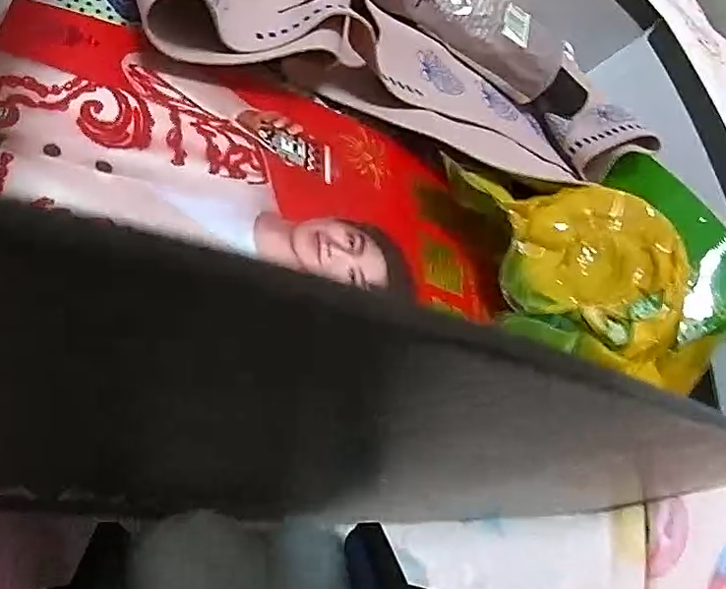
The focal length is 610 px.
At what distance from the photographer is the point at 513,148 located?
0.571 feet

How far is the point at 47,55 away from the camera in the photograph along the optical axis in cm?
10.0

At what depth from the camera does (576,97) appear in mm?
206

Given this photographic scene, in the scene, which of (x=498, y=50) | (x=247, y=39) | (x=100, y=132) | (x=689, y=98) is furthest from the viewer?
(x=689, y=98)

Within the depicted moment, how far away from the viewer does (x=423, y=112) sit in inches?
6.24

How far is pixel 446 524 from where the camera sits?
0.563 feet

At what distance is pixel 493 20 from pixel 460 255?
8.9 centimetres

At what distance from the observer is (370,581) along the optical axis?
0.10 meters

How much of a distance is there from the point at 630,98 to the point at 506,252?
0.673 feet

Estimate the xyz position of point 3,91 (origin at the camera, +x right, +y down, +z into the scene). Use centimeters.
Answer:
(-6.2, -4.0, 9.2)

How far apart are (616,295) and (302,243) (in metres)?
0.08

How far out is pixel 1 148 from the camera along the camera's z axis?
87 mm

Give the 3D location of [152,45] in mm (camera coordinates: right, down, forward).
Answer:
(-42, -55, 116)

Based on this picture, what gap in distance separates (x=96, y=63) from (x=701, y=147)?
0.27 metres

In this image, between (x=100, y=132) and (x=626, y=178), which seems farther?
(x=626, y=178)

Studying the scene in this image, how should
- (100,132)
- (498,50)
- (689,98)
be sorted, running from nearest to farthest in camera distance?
(100,132)
(498,50)
(689,98)

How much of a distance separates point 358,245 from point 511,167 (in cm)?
5.5

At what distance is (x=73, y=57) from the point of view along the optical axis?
10.4cm

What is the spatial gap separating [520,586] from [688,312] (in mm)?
107

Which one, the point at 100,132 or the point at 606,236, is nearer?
the point at 100,132

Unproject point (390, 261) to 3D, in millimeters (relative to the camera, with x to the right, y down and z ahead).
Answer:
(6, -8, 136)

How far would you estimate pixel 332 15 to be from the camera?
14.6 cm

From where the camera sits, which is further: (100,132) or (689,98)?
(689,98)
